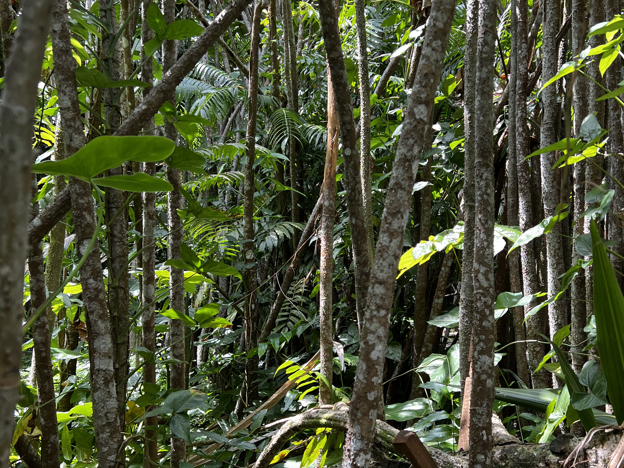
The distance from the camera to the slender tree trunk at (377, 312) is 2.41 m.
